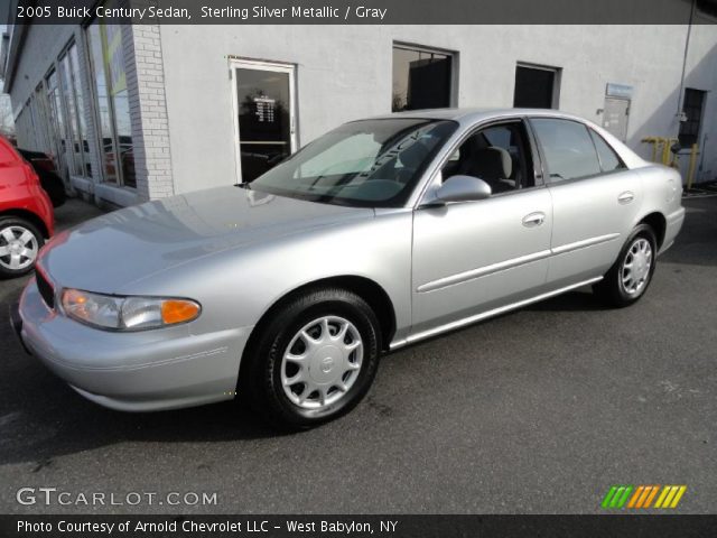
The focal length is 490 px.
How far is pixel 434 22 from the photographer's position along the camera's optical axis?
8.10 metres

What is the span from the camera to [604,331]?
3.62 meters

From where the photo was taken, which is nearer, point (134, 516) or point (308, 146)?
point (134, 516)

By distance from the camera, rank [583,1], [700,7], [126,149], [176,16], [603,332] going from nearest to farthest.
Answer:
[603,332], [176,16], [126,149], [583,1], [700,7]

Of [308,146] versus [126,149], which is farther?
[126,149]

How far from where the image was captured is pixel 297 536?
1.81m

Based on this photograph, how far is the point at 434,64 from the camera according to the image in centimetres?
859

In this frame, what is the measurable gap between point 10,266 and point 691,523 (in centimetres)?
580

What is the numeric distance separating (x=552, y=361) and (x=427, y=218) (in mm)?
1343

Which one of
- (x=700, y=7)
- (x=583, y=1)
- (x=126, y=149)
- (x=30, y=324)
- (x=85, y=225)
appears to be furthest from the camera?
(x=700, y=7)

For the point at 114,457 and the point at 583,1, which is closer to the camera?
the point at 114,457

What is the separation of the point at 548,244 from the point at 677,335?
1314 millimetres

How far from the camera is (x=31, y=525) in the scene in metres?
1.85

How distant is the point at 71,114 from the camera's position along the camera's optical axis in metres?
11.2

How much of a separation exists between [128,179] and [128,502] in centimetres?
706

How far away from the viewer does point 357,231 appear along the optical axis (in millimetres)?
2379

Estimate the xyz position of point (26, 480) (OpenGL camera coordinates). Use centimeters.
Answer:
(-139, -88, -206)

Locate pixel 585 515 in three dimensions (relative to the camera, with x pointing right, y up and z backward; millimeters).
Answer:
(868, -941, -1890)

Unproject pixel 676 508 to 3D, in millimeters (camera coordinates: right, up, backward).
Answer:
(1239, -933, -1926)

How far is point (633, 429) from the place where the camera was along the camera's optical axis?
2.42 metres

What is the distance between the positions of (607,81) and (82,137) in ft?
38.1

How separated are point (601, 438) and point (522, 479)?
542 mm

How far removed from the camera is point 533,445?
2295mm
